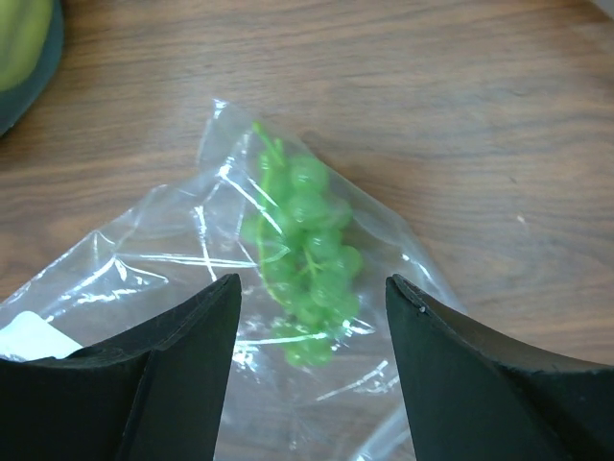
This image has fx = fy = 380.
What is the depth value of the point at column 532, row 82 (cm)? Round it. Approx. 20 cm.
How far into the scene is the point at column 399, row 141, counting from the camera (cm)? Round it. Approx. 22 cm.
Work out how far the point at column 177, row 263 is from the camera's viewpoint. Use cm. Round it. Approx. 27 cm.
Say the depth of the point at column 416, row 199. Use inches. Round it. Approx. 9 in.
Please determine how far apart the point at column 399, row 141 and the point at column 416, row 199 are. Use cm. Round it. Approx. 4 cm.
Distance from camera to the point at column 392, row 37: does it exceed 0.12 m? Yes.
